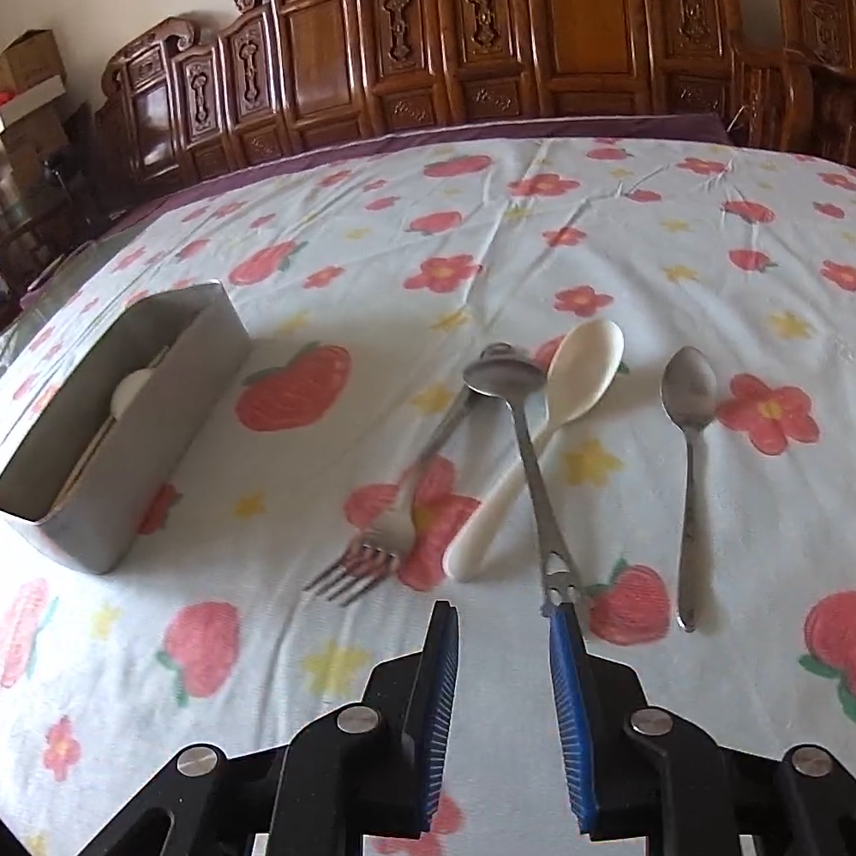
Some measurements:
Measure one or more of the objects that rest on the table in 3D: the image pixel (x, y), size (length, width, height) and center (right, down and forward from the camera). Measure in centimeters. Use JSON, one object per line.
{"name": "metal spoon", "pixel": [689, 382], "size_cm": [13.8, 2.6, 1.7], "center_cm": [11.3, 1.5, 20.3]}

